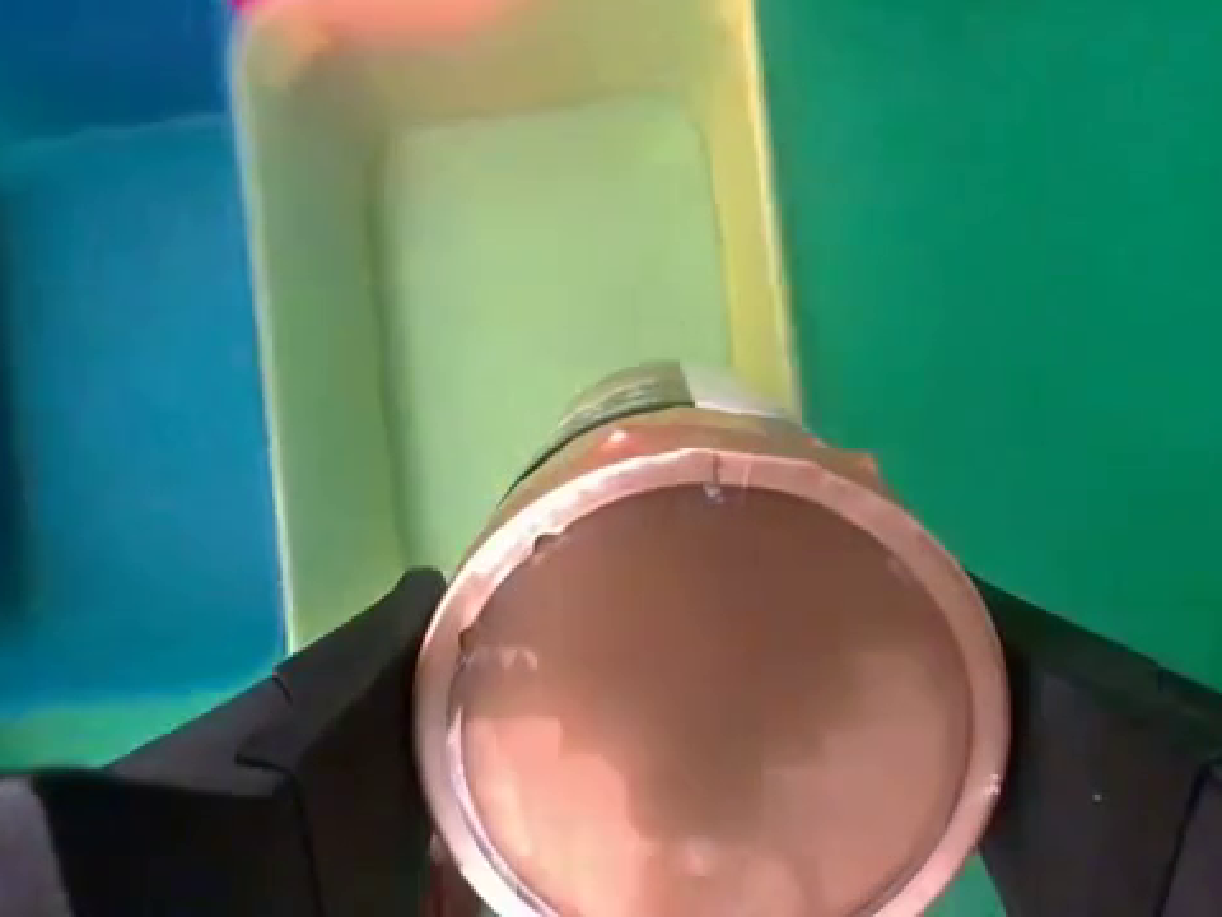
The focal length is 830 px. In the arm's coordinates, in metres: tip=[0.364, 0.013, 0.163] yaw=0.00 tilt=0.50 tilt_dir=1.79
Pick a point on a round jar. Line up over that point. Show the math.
Round jar: at (714, 689)
Going straight down, the gripper lands at: (681, 611)
Error right in the image ≈ 0.004 m
Error up in the image ≈ -0.009 m
Image right, in the arm's axes = (cos(yaw), sin(yaw)) = (cos(0.00), sin(0.00)) = (1.000, 0.000)
Image up, in the arm's axes = (-sin(yaw), cos(yaw)) = (0.000, 1.000)
Move = error right · image right + error up · image up = 0.004 · (1.000, 0.000) + (-0.009) · (0.000, 1.000) = (0.004, -0.009) m
Goal = tip + move = (0.364, 0.013) + (0.004, -0.009) = (0.368, 0.004) m
Length of the move = √(0.004² + (-0.009)²) = 0.010 m
Already lined up (within 0.02 m)? 0.010 < 0.02, so yes
